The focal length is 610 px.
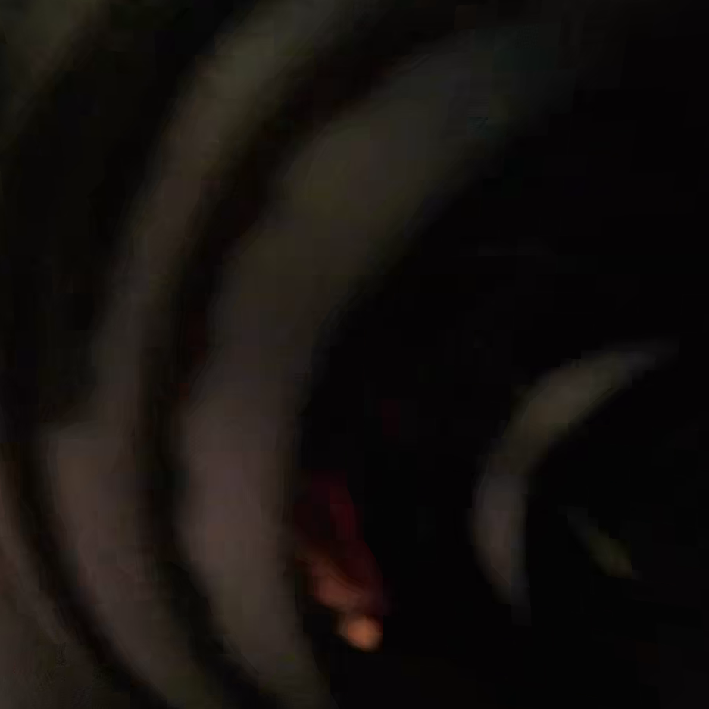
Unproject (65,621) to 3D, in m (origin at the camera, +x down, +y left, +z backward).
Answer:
(0.015, 0.016, -0.031)

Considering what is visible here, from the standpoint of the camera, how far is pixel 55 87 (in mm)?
36

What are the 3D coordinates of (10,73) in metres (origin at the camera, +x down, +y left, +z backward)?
(-0.017, 0.021, -0.036)

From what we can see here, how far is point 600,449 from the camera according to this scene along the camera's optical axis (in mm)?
50

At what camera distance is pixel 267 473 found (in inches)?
1.29

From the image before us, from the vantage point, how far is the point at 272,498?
32 mm

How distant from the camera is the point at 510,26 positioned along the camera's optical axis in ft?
0.14

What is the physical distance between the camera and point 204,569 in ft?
0.12

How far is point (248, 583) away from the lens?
44 millimetres

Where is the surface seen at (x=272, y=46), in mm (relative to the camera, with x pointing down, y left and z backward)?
(-19, 5, -39)

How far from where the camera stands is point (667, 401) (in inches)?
2.07

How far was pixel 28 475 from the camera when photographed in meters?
0.03
